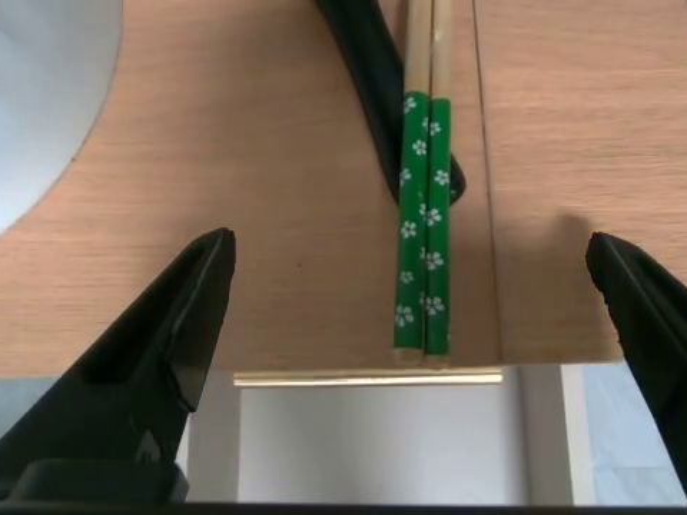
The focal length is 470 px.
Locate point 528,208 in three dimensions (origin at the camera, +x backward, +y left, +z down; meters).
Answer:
(-0.135, -0.055, -0.015)

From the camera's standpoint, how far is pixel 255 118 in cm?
14.9

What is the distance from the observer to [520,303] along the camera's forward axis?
12.9 centimetres

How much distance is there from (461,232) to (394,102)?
0.139 ft

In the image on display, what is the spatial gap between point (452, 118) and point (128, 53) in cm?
10.8

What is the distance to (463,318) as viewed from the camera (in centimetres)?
13.0

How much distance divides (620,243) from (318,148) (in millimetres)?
89

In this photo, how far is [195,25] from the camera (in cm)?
15.7

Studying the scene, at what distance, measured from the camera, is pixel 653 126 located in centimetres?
13.8

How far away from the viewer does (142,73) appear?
0.507 feet

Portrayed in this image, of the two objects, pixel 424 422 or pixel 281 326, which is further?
pixel 424 422

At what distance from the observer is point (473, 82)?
146 mm

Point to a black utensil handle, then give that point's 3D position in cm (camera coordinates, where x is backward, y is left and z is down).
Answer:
[381, 86], at (-13.3, -1.1, -4.9)

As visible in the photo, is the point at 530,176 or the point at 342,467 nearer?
the point at 530,176

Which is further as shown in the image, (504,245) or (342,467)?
(342,467)

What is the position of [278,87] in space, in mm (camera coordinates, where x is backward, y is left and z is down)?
(-151, 20, -54)

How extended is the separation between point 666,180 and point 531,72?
5.4 centimetres

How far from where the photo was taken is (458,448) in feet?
1.54
